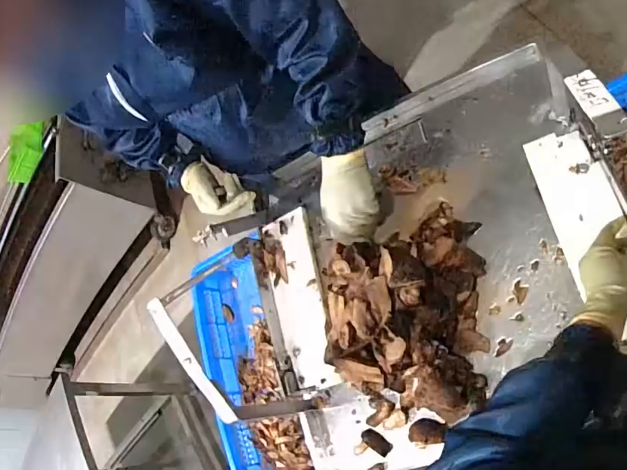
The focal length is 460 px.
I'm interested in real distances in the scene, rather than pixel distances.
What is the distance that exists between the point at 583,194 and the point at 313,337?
50.0cm

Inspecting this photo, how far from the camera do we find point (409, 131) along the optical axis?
2.567 ft

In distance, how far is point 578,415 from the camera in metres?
0.330

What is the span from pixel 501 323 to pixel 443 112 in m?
0.372

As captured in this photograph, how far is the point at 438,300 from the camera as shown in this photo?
2.078 ft

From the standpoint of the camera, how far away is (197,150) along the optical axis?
2.831ft

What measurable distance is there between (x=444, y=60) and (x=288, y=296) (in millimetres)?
1383

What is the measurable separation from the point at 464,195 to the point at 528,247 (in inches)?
5.37

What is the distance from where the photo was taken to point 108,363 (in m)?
2.743

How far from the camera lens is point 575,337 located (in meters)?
0.405

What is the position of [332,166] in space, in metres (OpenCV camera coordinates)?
(0.026, -0.101, 0.683)

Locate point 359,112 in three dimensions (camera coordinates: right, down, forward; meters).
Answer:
(0.060, -0.177, 0.657)

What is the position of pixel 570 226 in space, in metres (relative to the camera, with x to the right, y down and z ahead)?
(0.352, -0.013, 0.565)

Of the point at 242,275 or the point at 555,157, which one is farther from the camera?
the point at 242,275

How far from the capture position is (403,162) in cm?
77.7

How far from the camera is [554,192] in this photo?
0.588 meters

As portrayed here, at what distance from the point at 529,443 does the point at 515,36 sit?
173.5 centimetres

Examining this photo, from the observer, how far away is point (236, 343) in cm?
128.2

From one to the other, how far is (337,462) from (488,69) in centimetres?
72.3
